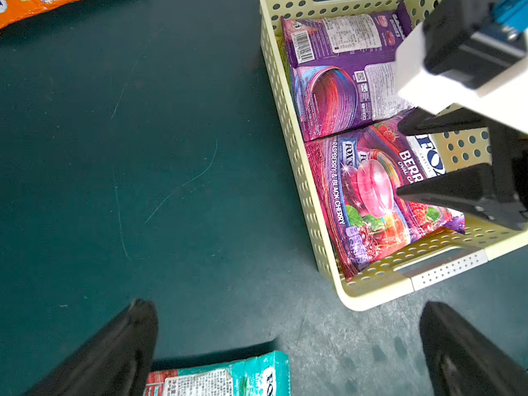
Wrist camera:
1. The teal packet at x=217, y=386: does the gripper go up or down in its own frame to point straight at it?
down
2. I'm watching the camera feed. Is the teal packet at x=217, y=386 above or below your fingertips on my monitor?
below
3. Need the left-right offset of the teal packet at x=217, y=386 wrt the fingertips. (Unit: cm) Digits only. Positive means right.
-6.3
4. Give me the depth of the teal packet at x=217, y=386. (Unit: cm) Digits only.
24.9
